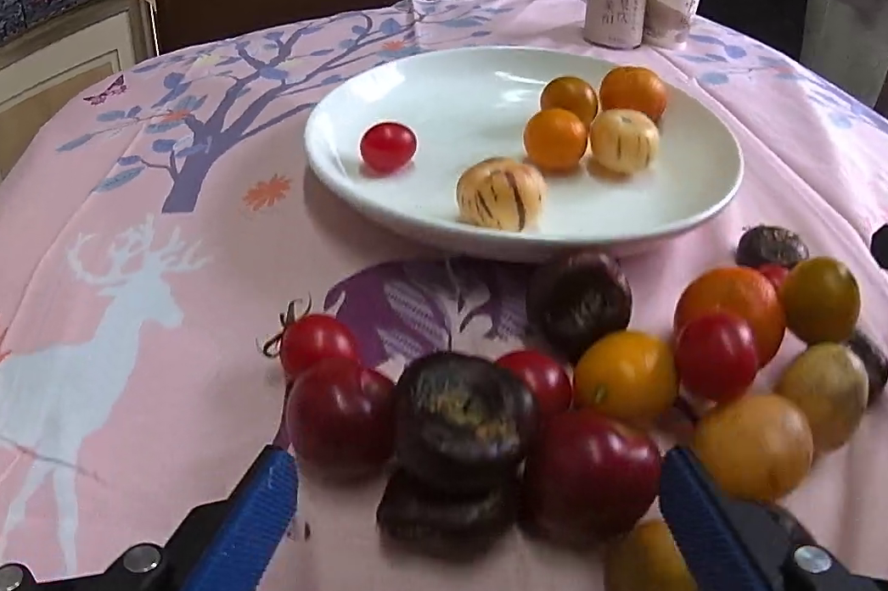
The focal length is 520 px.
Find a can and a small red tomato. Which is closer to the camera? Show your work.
Can: at (615, 3), depth: about 46.3 cm
Small red tomato: at (388, 147), depth: about 27.1 cm
Depths: 27.1 < 46.3
Answer: small red tomato
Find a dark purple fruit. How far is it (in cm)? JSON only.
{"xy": [464, 419], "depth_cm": 14.3}
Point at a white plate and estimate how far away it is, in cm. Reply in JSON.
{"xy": [705, 182], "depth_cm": 27.0}
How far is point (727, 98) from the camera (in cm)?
40.3
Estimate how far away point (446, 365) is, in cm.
15.4
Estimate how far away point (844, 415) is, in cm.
14.7
